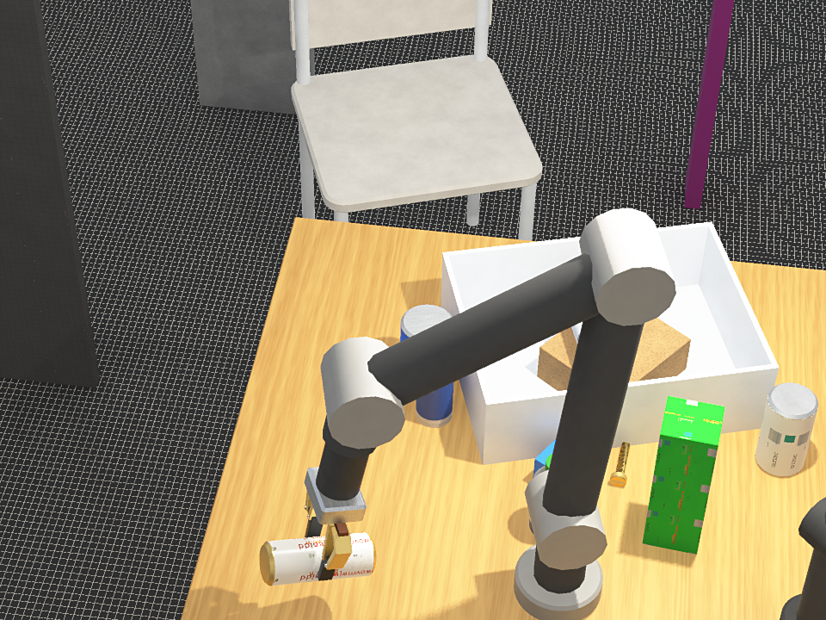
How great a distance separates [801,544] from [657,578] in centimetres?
20.1

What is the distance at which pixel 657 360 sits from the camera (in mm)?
2453

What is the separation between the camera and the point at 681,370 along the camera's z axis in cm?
251.8

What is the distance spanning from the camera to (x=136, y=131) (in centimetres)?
428.4

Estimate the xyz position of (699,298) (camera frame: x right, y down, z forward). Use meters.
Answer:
(0.426, -0.017, 2.632)

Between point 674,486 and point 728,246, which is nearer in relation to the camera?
point 674,486

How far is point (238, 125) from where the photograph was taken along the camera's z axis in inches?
169.51

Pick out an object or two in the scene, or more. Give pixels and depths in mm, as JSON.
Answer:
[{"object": "box", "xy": [682, 474], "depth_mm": 2192}]

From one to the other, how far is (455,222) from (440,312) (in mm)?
1620

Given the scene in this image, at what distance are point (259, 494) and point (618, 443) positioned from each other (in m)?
0.49

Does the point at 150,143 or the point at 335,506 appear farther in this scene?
the point at 150,143

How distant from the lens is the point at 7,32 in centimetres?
305.6

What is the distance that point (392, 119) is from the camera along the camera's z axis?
3584 mm

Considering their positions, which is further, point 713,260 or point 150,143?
point 150,143

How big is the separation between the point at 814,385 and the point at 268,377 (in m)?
0.77

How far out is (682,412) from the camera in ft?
7.15

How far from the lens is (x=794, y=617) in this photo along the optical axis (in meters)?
2.18

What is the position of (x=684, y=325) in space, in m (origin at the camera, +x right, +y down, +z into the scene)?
(0.397, 0.022, 2.591)
